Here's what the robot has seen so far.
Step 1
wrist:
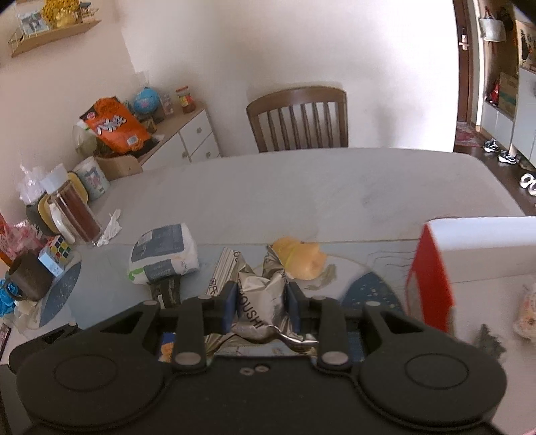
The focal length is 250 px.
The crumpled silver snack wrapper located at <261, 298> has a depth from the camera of 12.8 cm.
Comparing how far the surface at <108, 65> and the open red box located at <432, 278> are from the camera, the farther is the surface at <108, 65>.
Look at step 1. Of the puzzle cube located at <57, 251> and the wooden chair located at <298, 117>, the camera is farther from the wooden chair.
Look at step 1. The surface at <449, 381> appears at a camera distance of 3.8 cm.
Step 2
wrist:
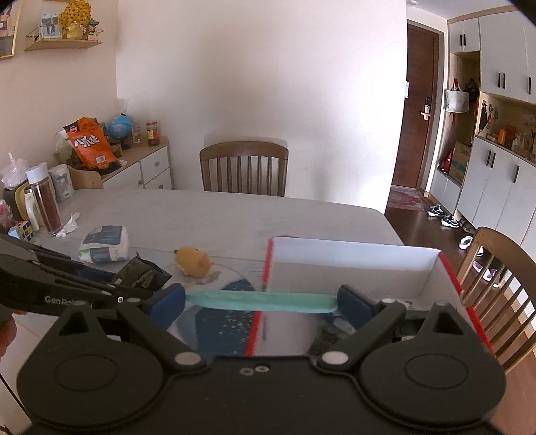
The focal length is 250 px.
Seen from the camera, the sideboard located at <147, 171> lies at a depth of 113.9 cm.
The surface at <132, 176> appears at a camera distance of 101.6 cm.
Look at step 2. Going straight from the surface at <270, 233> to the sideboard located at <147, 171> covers 88.0 cm.
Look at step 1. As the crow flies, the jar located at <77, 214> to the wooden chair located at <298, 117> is 98.5 cm.
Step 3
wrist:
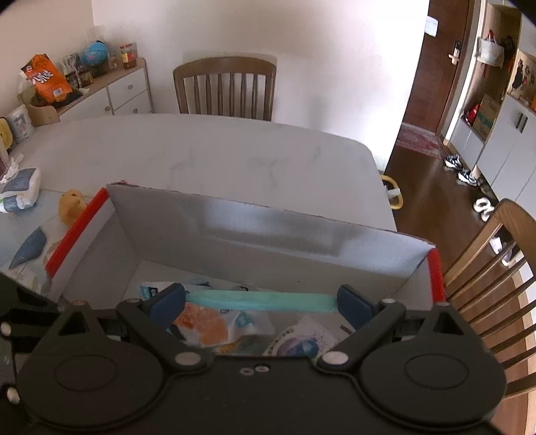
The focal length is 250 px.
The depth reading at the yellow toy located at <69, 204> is 26.1 cm.
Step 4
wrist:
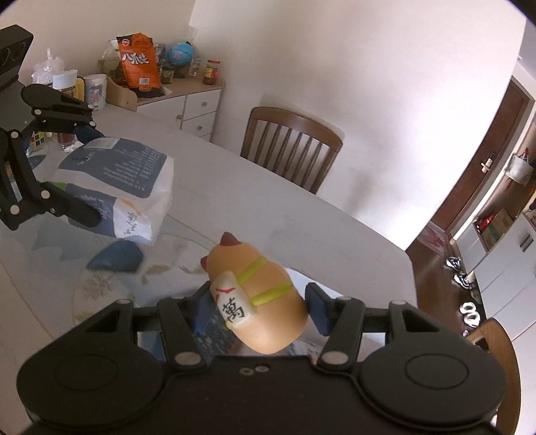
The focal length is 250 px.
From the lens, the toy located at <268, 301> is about 11.8 cm away.
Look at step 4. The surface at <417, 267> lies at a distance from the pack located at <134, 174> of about 227.2 cm.
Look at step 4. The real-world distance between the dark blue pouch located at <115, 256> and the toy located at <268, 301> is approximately 31.3 cm.
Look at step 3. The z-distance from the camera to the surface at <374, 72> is 83.5 cm.
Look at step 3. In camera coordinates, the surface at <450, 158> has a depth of 183.4 cm.
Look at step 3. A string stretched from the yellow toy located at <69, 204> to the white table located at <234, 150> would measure 27.9 cm.
